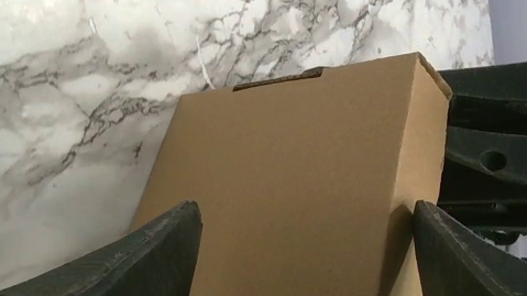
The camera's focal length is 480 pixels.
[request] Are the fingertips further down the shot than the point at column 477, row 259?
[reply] No.
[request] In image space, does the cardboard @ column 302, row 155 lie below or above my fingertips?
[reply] Above.
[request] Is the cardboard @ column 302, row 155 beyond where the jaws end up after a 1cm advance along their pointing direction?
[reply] Yes.
